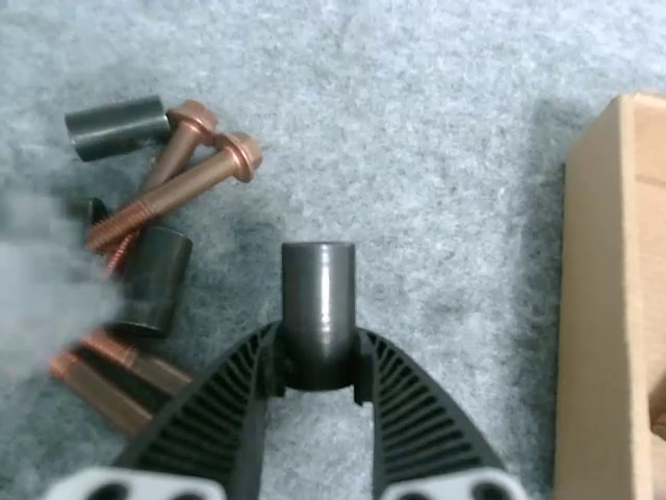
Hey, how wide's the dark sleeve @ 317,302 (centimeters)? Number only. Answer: 1.8
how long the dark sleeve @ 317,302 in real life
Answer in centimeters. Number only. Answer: 3.6
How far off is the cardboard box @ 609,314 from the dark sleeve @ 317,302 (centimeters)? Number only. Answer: 9.6
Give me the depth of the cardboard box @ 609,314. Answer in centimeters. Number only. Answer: 14.8
